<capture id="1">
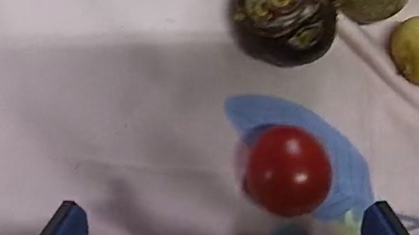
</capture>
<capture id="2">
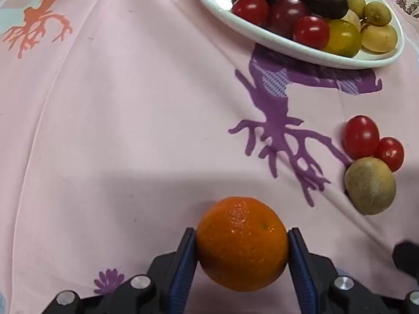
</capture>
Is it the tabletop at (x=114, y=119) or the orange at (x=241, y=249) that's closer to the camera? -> orange
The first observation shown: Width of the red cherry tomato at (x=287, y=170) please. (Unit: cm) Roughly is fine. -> 3
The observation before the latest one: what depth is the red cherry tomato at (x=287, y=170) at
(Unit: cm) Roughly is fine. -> 14
